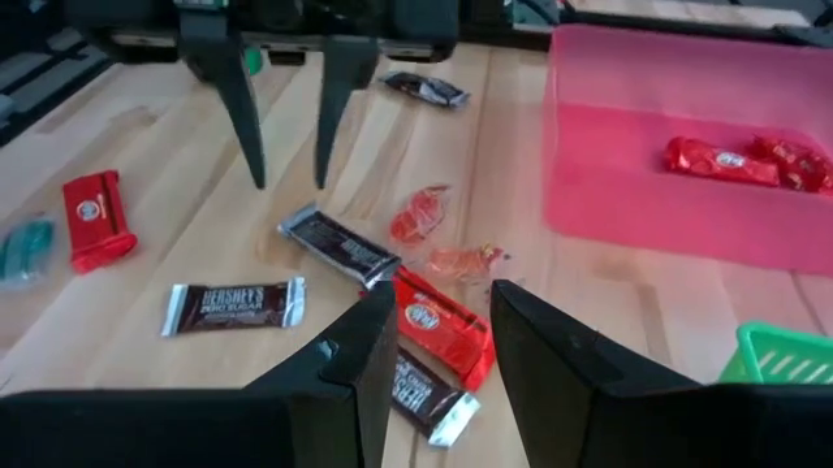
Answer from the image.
Prompt: Does the right side of the frame lie nearer to the green basket located at (782,356) than the left side does?
Response: Yes.

Prompt: Splitting the photo into two halves along a vertical line through the gripper, is the red candy located at (102,239) missing from the left or right part?
Response: Right.

Prompt: After spinning the image a half circle, would the red candy located at (102,239) lie left or right of centre?
Response: Right.

Prompt: If I poke the dark wrapper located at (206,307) on its right side, will it slide toward the centre of the photo?
Response: No.

